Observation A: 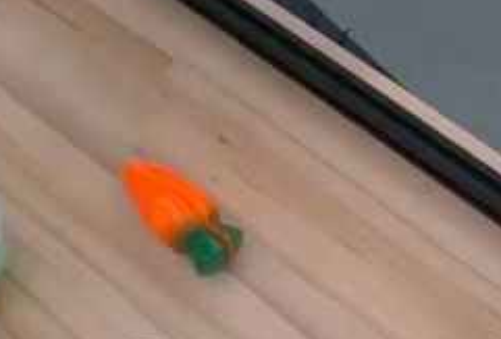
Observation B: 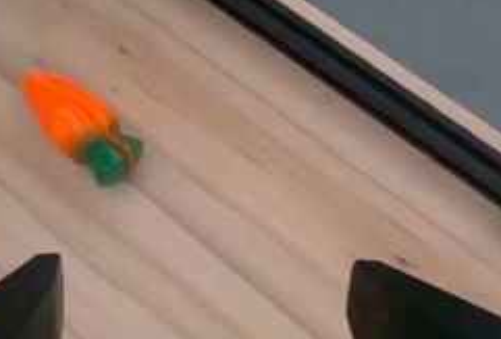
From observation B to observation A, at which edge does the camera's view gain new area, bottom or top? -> top
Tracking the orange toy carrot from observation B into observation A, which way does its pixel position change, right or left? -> right
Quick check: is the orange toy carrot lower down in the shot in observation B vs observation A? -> no
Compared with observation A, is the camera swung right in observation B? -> yes
